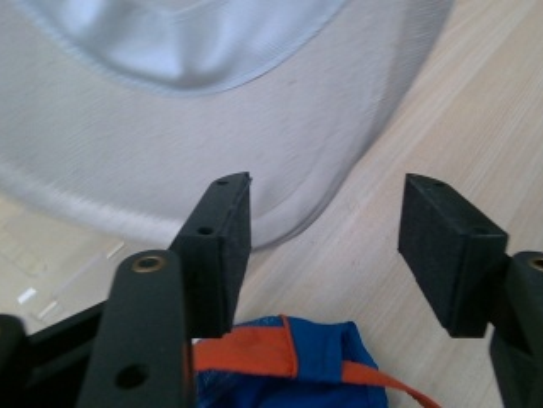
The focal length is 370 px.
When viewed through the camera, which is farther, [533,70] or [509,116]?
[533,70]

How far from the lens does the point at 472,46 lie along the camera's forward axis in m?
0.320

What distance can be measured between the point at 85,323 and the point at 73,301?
20.5 centimetres

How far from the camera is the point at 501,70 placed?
0.294 m

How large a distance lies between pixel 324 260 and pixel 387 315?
49mm

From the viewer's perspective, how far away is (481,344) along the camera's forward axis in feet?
0.584

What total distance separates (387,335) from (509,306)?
0.435 ft

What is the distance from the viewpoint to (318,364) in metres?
0.155

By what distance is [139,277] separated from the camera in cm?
7.2

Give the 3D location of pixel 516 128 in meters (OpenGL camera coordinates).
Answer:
(0.181, 0.056, -0.255)

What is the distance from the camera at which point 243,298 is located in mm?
224

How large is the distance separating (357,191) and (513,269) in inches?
7.31

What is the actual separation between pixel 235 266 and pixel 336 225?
15.7cm

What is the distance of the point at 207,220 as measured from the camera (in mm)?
87

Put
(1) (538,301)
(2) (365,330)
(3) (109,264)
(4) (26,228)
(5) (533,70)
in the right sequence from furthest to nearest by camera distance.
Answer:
(5) (533,70) > (3) (109,264) > (4) (26,228) > (2) (365,330) > (1) (538,301)

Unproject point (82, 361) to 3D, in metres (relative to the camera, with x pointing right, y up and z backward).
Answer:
(-0.033, -0.028, -0.068)

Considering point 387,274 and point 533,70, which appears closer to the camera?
point 387,274

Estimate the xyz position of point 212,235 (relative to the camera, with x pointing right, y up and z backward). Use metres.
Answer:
(-0.012, -0.007, -0.080)

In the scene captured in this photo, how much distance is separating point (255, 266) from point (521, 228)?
0.165 meters

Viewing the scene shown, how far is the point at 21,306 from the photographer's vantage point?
0.241 m

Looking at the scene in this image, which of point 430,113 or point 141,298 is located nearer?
point 141,298

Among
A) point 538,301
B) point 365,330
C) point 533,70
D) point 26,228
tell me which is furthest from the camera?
point 533,70

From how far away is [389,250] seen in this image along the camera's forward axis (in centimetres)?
22.0
